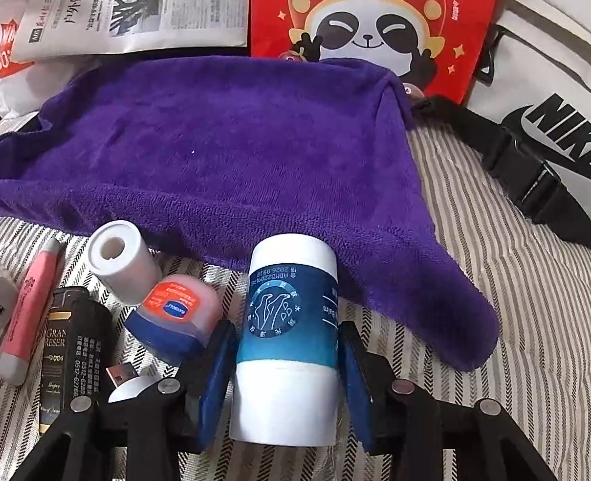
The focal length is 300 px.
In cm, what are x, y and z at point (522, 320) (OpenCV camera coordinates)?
(13.2, 4.4, 13.4)

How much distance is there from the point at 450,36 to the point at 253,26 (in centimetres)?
18.7

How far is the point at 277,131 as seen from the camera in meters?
0.217

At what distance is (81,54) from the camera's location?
21.1cm

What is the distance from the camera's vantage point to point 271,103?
0.246m

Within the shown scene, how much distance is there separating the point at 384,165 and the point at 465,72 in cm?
17.3

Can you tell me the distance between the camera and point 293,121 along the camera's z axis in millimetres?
228

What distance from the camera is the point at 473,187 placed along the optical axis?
20.9 centimetres

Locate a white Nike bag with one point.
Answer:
[573,149]

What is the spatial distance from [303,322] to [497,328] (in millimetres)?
92

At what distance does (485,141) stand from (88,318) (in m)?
0.322

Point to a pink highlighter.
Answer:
(28, 316)

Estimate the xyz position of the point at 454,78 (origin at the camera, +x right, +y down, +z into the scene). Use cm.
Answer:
(15.8, -16.1, 23.7)

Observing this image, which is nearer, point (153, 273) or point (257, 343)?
point (257, 343)

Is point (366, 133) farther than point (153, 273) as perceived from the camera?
Yes

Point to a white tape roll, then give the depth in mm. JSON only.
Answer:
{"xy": [123, 260], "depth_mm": 109}

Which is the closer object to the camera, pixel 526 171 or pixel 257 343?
pixel 257 343

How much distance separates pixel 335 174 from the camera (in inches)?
7.44

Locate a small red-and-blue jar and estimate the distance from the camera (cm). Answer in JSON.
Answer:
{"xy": [177, 311], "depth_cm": 10.9}

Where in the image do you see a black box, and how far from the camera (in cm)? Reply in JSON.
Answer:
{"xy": [67, 355], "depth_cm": 9.6}

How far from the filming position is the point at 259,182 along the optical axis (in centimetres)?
17.8

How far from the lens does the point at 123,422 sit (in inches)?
2.31
